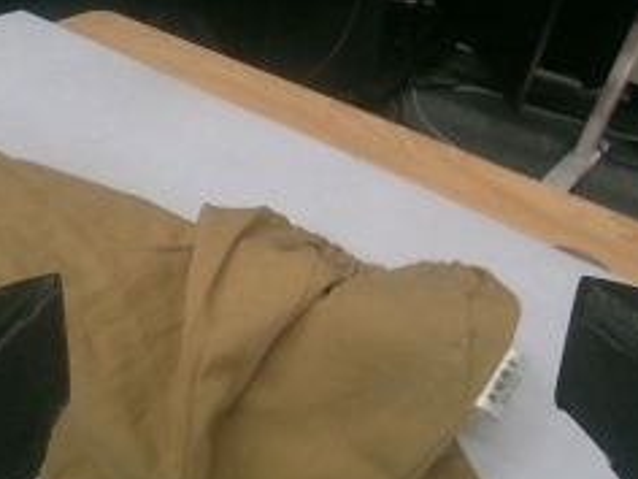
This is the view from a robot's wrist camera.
Where along the depth axis is the point at <487, 174>, counting from the camera? Report lengths in inches. Reply in plain English.
Answer: The distance from the camera to the point at <487, 174> is 17.7 inches.
What depth would a depth sensor at the camera report for the point at <6, 28>? Report lengths in inches. Reply in plain English.
Answer: The point at <6, 28> appears at a camera distance of 20.5 inches.
Estimate the camera's range to the point at <579, 28>. Report lengths in inches. Reply in plain English.
Answer: The z-distance from the camera to the point at <579, 28> is 70.3 inches.
Do you think the point at <320, 136> or the point at <466, 239> is closer to the camera? Reply in plain English.
Answer: Comparing the point at <320, 136> with the point at <466, 239>, the nearer to the camera is the point at <466, 239>.
what is distance of the point at <136, 415> to the camera
Report lengths in inches. Reply in plain English.
Answer: Relative to the camera, the point at <136, 415> sits at a depth of 6.8 inches.
Determine whether the point at <525, 171> is positioned at a distance of less than 83 inches from the camera. (yes/no)
Answer: yes
Any idea how far the point at <487, 174> is from the point at <579, 28>? Report lengths in inches. Reply in plain English.
Answer: As the crow flies, the point at <487, 174> to the point at <579, 28> is 61.6 inches.
Using depth, how far is the point at <136, 415> from the point at <466, 239>? Report lengths in inches. Reply in plain English.
Answer: The Euclidean distance from the point at <136, 415> to the point at <466, 239> measures 9.3 inches.
